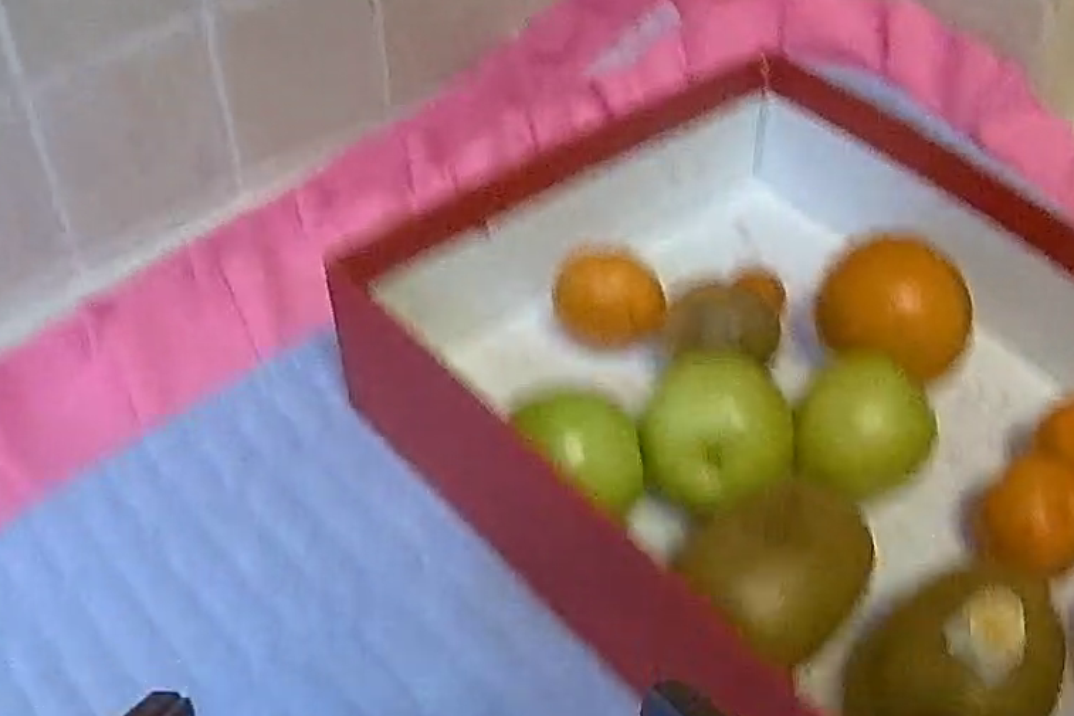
<question>Suppose the brownish fruit located at 955,679 and the tiny orange fruit located at 609,297 switched positions. On which side of the tiny orange fruit located at 609,297 would the brownish fruit located at 955,679 then be, left or right?</question>
<answer>Left.</answer>
<question>So that the arms' paths don't cross, which object should the left-hand arm in the image handle, the brownish fruit located at 955,679 or the tiny orange fruit located at 609,297?</question>
<answer>The tiny orange fruit.</answer>
